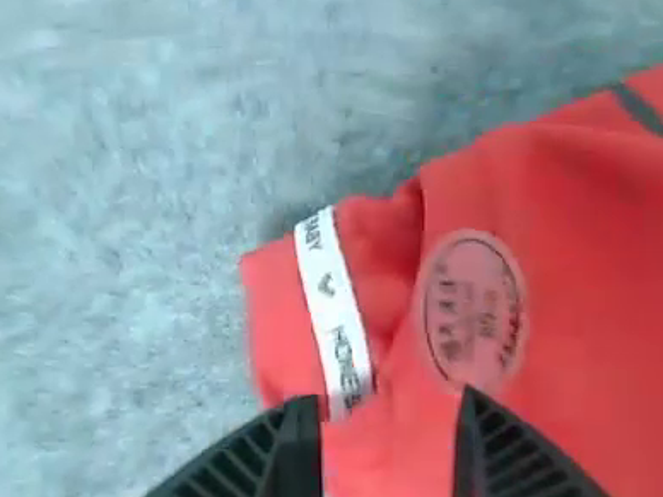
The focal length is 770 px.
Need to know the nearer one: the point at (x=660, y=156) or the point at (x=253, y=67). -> the point at (x=660, y=156)
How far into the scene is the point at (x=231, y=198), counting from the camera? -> 210mm
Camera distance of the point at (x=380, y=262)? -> 191mm
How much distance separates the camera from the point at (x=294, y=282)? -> 193mm
